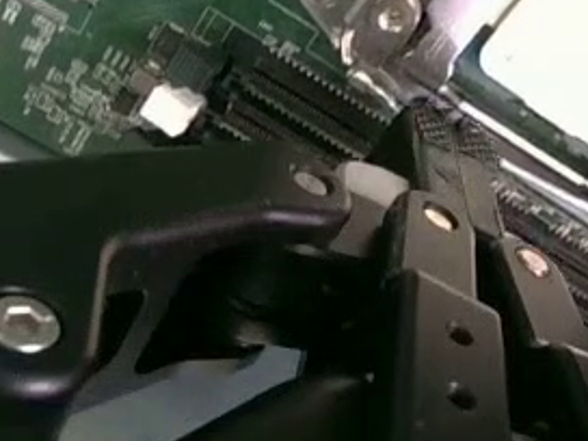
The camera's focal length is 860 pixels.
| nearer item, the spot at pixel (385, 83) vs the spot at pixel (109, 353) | the spot at pixel (109, 353) |
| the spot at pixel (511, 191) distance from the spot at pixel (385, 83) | 3.6 cm |
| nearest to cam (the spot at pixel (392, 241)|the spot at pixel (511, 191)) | the spot at pixel (392, 241) |
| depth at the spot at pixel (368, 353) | 9.4 cm |
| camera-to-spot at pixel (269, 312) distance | 11.0 cm |
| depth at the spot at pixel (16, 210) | 8.4 cm |
